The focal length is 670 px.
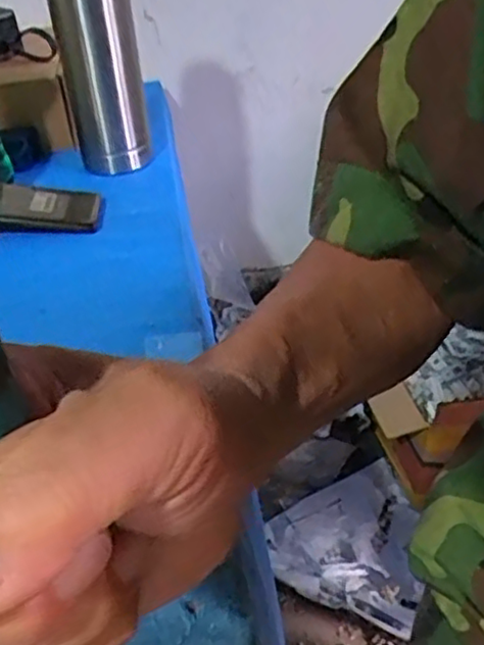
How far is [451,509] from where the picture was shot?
0.41m

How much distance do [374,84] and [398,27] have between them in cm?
2.7

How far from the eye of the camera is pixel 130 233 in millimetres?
634

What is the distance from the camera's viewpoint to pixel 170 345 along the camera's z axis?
49.0 cm

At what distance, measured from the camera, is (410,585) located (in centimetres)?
96.8

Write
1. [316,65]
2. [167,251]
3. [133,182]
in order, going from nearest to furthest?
[167,251]
[133,182]
[316,65]

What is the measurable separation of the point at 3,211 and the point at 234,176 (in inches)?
19.86

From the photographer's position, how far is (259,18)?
0.99m

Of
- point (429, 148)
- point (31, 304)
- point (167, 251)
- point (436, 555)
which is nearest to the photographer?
point (429, 148)

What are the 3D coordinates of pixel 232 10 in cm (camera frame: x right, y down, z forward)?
(-1.5, -42.2, 97.7)

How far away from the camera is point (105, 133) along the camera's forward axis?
2.339 ft

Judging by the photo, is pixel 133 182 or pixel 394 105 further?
pixel 133 182

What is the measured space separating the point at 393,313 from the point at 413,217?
0.04 metres

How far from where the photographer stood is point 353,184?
33.2cm

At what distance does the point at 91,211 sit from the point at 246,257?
20.17 inches

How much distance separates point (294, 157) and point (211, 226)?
17.3 cm

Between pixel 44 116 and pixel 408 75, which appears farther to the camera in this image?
pixel 44 116

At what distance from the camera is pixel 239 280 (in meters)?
1.12

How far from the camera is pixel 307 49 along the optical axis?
1017 millimetres

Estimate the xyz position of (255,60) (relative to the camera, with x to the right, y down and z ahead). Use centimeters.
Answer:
(1.8, -37.1, 101.6)

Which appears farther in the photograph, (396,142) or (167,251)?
(167,251)

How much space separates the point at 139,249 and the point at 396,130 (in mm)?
320

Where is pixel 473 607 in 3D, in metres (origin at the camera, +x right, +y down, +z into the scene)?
(0.121, 0.149, 0.343)
